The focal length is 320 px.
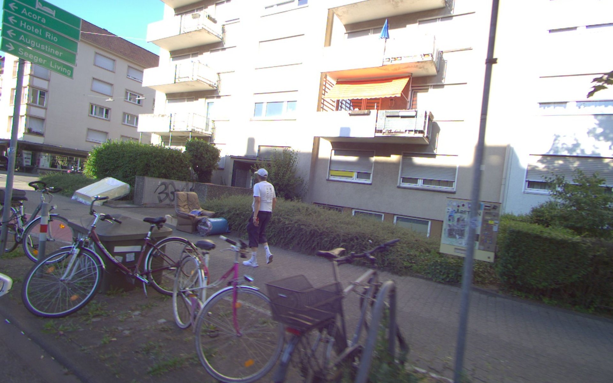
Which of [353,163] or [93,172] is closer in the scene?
[353,163]

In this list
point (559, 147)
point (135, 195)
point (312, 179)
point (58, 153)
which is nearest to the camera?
point (559, 147)

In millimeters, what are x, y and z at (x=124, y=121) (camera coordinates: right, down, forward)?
(-22816, -9454, 39148)

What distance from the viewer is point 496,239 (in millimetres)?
5510

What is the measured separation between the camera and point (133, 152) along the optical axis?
1547cm

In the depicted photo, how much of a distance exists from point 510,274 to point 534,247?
551 millimetres

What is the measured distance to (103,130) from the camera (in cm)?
3700

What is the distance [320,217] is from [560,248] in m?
5.14

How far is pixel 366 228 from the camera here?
23.9 feet

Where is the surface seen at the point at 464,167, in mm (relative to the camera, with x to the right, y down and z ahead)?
(6132, -1248, 12370)

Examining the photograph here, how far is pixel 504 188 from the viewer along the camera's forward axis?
37.8ft

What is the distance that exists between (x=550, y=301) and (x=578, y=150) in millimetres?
8203

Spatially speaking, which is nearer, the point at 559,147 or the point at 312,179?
the point at 559,147

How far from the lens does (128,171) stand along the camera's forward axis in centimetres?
1553

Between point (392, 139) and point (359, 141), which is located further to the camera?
point (359, 141)

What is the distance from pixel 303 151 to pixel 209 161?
16.2 ft

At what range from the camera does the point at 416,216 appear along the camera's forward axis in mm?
13190

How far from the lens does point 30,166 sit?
108ft

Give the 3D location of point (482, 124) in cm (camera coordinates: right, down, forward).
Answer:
(123, -51, 223)

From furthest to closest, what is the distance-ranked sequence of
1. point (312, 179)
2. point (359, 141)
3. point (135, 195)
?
point (312, 179) → point (359, 141) → point (135, 195)

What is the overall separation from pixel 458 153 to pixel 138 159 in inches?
568

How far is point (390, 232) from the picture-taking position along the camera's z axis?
26.4 ft

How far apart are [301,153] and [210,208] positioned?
23.7 ft
